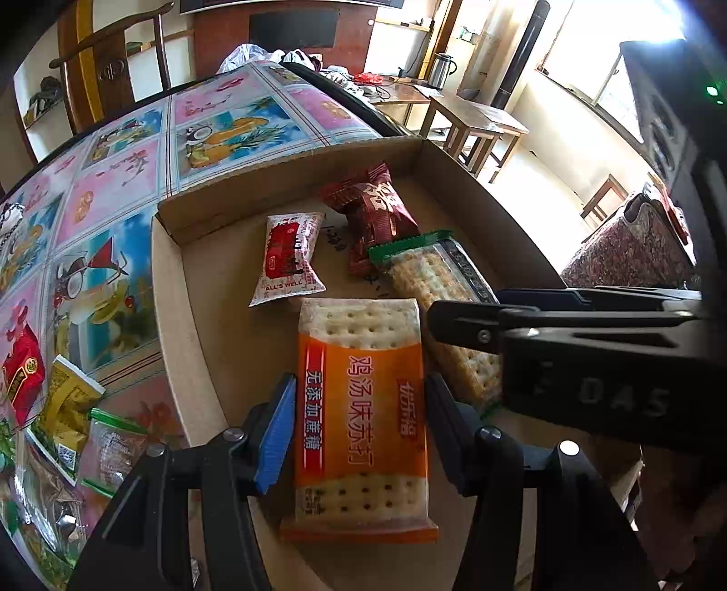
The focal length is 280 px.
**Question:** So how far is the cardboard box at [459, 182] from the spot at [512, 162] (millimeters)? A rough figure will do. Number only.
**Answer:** 2389

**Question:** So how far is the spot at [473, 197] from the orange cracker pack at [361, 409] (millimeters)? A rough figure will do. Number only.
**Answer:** 163

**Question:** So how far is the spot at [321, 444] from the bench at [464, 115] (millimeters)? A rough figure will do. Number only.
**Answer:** 1522

